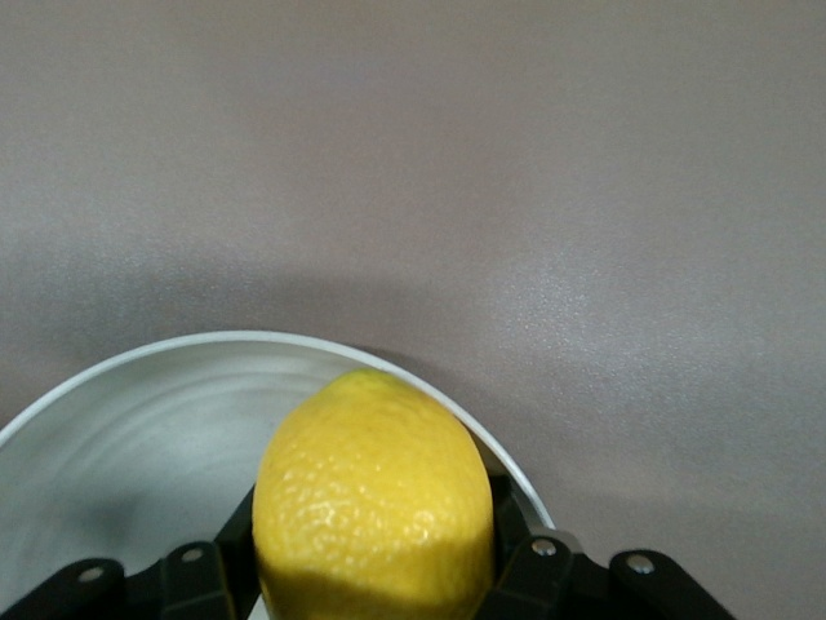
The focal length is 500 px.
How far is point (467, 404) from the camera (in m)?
0.17
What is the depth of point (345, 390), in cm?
13.5
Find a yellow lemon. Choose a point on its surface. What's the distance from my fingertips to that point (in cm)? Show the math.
Where the fingertips would meet: pixel (383, 494), depth ≈ 16.4 cm
Yellow lemon: pixel (376, 496), depth ≈ 11.2 cm
Ahead = object depth − fingertip depth = 11.2 − 16.4 = -5.2 cm
Right of the fingertips ≈ 0.2 cm
Down from the fingertips ≈ -1.8 cm
Total distance = √(ahead² + right² + down²) = √((-5.2)² + 0.2² + (-1.8)²) = 5.5 cm
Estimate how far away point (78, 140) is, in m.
0.17
